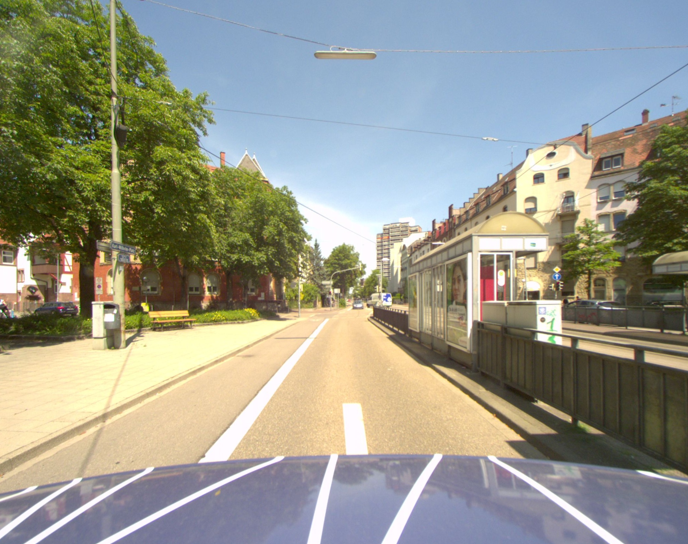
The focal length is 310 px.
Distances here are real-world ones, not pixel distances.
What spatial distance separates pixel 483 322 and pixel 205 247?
14.4 metres

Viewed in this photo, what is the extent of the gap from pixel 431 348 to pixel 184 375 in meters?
6.10

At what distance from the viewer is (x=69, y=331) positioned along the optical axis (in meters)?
10.1

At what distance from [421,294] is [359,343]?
324 centimetres

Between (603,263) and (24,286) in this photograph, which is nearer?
(603,263)

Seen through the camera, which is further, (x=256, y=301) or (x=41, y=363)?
(x=256, y=301)

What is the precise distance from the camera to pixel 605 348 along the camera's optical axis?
970 centimetres

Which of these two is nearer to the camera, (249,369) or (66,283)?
(249,369)

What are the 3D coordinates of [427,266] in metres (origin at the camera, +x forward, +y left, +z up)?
(8.75, -2.31, 0.12)

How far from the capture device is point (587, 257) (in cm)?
3203

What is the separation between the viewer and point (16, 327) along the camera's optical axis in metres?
11.1

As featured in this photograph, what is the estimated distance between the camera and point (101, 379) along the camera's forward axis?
5.84 meters

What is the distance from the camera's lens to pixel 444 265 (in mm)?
7213

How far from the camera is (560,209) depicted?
37.5m

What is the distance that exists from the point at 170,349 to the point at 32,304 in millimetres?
48324

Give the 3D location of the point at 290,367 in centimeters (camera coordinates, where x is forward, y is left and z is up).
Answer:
(729, 131, -235)

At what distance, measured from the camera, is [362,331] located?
1548 centimetres

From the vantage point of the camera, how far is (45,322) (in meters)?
11.0

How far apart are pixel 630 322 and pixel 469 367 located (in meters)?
12.1

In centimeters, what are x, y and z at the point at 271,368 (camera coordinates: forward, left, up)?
(724, 178, -236)

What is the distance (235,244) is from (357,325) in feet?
33.9

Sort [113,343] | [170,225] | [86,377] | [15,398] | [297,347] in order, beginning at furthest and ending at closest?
1. [170,225]
2. [297,347]
3. [113,343]
4. [86,377]
5. [15,398]

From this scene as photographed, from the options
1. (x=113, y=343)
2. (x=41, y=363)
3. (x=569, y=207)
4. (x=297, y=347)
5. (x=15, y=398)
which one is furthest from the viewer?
(x=569, y=207)
